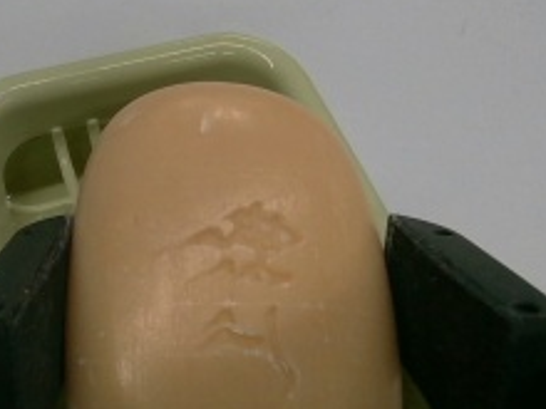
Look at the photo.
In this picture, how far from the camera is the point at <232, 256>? 8.0 centimetres
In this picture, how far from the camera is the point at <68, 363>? 7.6 centimetres
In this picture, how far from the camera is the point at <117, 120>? 9.4 centimetres
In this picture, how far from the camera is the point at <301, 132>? 9.5 centimetres
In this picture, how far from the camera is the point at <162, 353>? 7.3 centimetres
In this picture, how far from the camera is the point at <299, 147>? 9.3 centimetres
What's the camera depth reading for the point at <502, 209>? 16.5 centimetres
